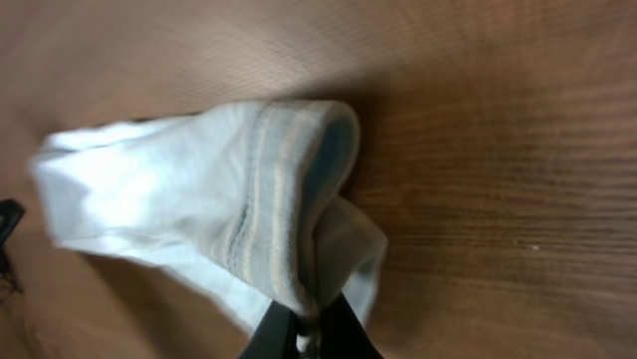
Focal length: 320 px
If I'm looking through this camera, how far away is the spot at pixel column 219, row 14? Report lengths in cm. 13.6 centimeters
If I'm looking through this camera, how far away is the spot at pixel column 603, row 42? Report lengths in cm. 7.8 centimeters
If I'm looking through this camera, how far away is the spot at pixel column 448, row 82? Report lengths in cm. 9.9 centimeters
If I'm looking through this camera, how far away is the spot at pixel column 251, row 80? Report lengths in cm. 13.9 centimeters
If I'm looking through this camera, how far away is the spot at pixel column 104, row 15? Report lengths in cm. 17.8 centimeters
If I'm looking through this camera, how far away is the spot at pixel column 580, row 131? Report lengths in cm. 8.6 centimeters
